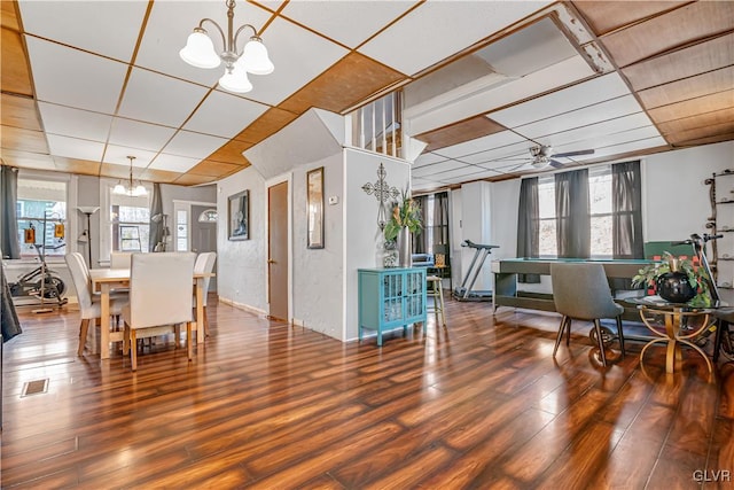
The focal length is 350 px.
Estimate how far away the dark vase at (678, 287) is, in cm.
304.1
